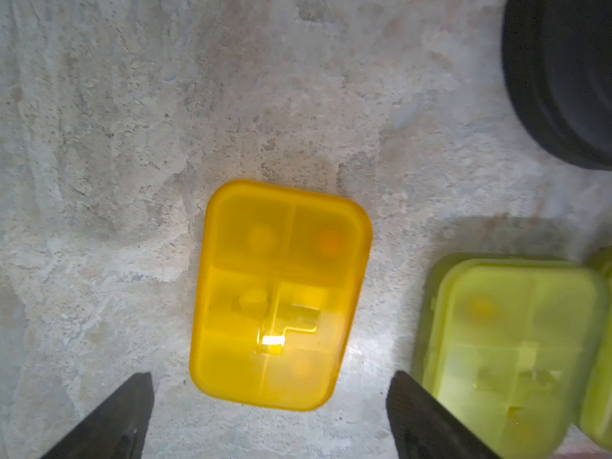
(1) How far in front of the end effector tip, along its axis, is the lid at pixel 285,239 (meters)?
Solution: 0.038
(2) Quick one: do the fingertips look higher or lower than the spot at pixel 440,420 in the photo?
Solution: higher
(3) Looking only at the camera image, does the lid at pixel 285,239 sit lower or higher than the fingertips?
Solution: higher
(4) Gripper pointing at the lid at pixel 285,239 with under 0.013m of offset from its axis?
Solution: no
